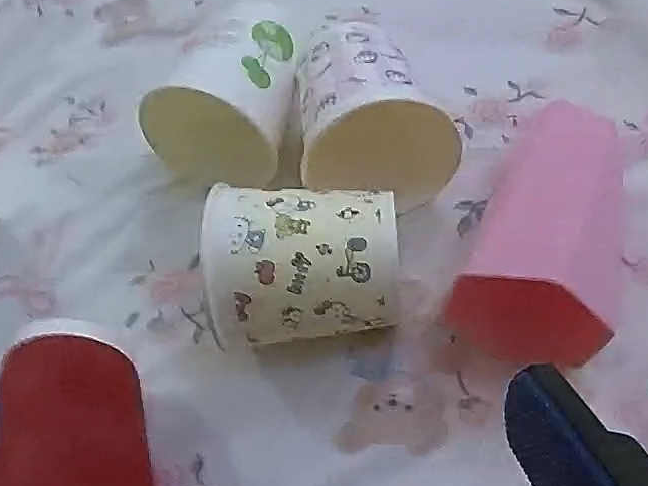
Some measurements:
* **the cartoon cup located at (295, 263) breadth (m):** 0.070
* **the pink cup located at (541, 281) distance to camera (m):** 0.183
